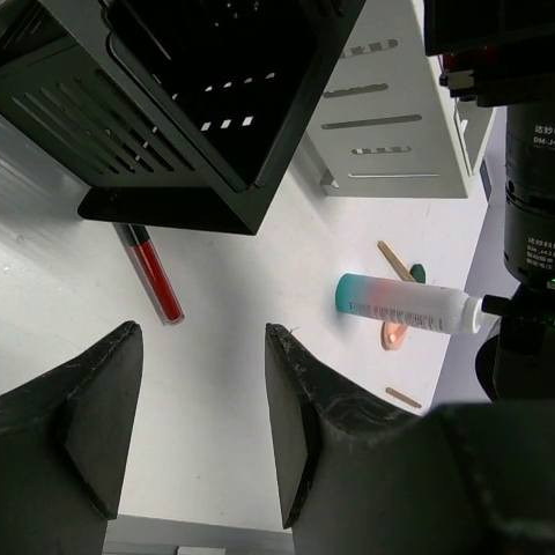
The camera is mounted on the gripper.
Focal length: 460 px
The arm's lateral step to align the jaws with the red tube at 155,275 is 37mm left.
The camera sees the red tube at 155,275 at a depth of 299mm.
